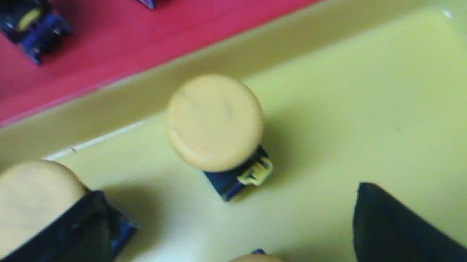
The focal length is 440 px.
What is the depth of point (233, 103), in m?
0.17
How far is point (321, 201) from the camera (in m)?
0.22
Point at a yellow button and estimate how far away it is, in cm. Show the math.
Position in the image: (214, 124)
Opposite edges: (215, 74), (215, 171)
Size in pixels = 171 - 74 = 97 px
Physical size ≈ 3.8 cm
Depth = focal length × physical size / size in pixels = 440 × 3.8 / 97 = 17.2 cm
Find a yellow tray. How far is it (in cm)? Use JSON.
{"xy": [385, 84], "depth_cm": 24.4}
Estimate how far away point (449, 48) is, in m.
0.25
